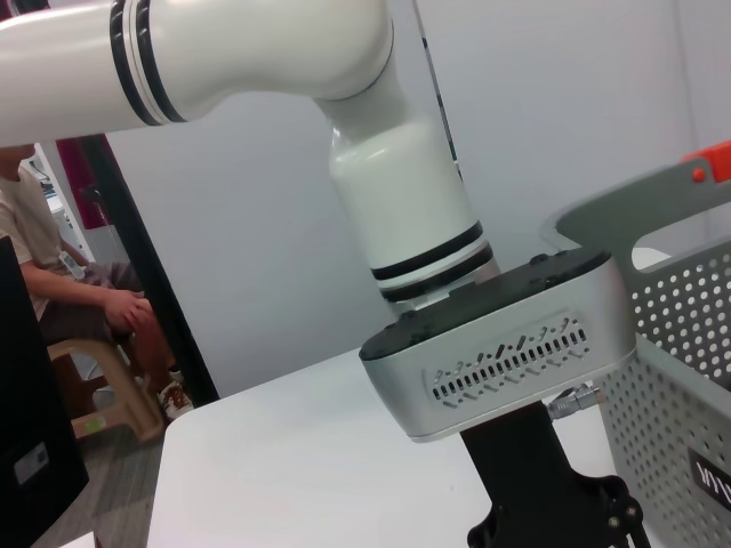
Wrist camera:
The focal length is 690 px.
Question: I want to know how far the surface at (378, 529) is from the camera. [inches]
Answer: 19.7 in

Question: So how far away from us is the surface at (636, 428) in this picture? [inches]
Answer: 14.8 in

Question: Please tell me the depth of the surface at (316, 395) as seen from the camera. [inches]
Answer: 28.1 in

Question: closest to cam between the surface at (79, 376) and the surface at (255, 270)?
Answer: The surface at (255, 270)

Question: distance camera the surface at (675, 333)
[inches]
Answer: 18.7 in

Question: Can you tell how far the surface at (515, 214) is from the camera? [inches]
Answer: 34.1 in

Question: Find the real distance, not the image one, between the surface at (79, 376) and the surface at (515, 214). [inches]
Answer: 72.5 in

